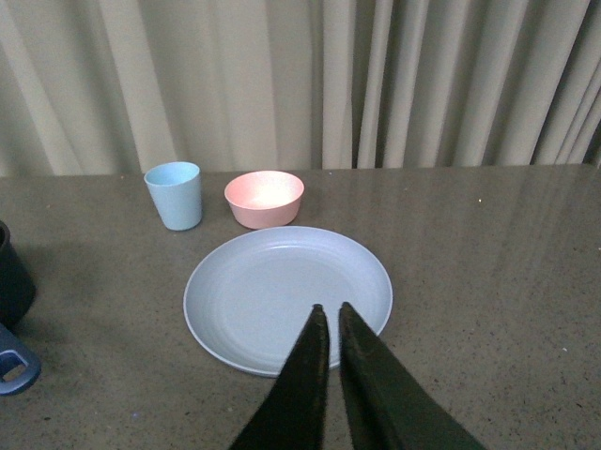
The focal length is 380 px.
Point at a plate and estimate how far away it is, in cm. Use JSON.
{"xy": [251, 294], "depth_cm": 43.0}
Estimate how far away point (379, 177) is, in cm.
70.4
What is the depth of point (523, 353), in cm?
36.4
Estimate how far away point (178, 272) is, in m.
0.477
